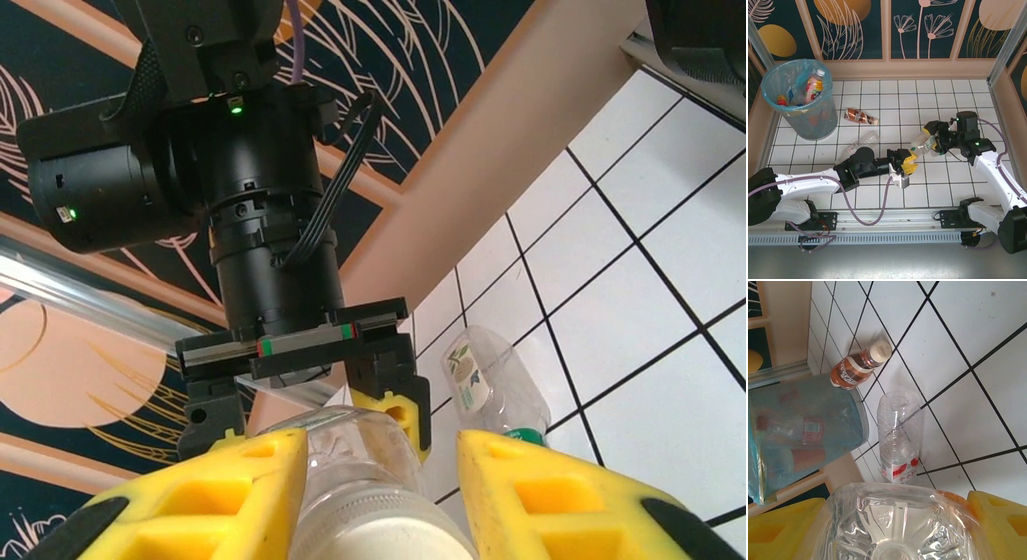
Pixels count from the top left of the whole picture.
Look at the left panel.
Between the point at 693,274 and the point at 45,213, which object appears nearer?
the point at 45,213

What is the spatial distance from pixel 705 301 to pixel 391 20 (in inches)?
16.40

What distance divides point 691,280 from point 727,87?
158 millimetres

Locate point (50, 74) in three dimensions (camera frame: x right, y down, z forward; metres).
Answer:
(-0.391, -0.252, 0.556)

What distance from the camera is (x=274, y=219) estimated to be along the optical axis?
196 mm

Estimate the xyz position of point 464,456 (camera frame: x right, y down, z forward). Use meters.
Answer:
(0.018, 0.033, 0.087)

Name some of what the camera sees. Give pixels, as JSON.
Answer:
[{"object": "green-capped clear bottle", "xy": [495, 380]}]

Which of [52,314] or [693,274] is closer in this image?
[693,274]

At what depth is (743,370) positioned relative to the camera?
258mm

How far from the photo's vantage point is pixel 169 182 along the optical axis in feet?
0.666

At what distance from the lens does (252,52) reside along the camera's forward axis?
0.540ft

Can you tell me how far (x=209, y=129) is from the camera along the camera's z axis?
0.634 ft

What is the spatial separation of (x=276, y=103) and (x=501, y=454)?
0.166m

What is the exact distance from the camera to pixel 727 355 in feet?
0.879

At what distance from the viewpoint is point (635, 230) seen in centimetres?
37.2

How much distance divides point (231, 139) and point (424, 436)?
0.512ft

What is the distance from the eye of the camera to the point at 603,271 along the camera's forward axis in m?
0.384

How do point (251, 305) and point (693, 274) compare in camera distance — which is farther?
point (693, 274)
